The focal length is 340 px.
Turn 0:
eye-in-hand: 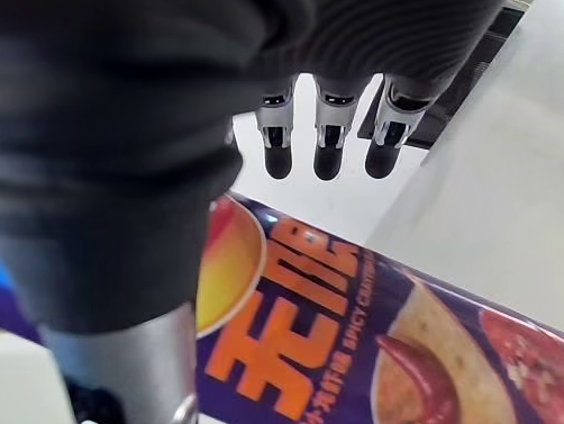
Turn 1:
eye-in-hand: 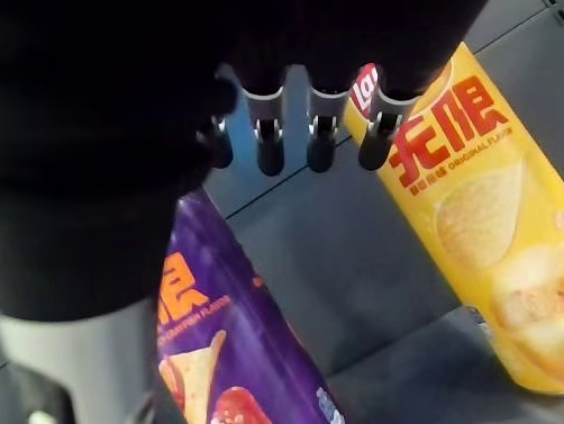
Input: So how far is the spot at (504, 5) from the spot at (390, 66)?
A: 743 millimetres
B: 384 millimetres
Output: B
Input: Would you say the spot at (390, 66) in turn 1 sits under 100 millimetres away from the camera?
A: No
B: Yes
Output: B
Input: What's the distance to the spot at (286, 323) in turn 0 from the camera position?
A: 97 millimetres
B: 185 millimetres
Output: A
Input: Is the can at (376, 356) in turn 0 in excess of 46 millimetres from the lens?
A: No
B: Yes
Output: B
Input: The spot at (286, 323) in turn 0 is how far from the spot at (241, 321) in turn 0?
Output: 13 millimetres.
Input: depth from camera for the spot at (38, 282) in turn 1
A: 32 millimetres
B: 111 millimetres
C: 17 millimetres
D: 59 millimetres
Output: D
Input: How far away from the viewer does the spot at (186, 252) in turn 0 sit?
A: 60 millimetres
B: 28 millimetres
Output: A
